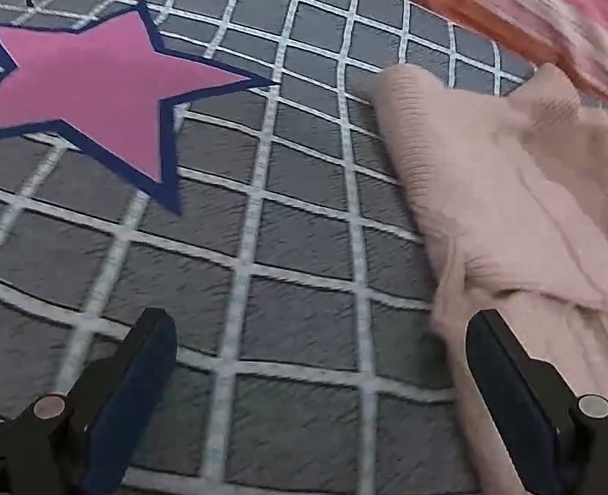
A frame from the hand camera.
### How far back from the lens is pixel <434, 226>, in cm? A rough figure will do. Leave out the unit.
19

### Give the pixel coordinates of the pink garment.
<549, 200>

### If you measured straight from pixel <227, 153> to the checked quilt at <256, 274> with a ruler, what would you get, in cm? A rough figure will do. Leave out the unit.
6

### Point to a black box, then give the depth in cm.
not in frame

